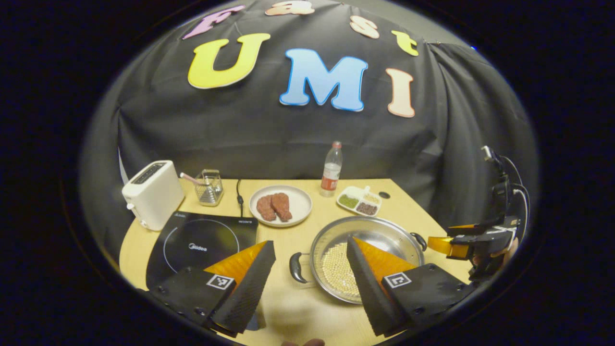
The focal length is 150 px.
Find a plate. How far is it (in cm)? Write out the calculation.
Position in the image: (300, 201)
Edge pixels: (249, 206), (312, 206)
Span in pixels = 312 - 249 = 63 px
Actual span ≈ 21.4 cm
Distance = focal length · actual span / span in pixels = 150 · 21.4 / 63 = 51.0 cm
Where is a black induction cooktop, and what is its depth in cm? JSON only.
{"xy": [202, 238], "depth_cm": 28.2}
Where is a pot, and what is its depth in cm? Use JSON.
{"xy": [376, 231], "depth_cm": 37.3}
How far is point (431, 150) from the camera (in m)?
0.71
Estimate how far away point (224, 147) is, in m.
0.55
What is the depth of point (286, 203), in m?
0.51
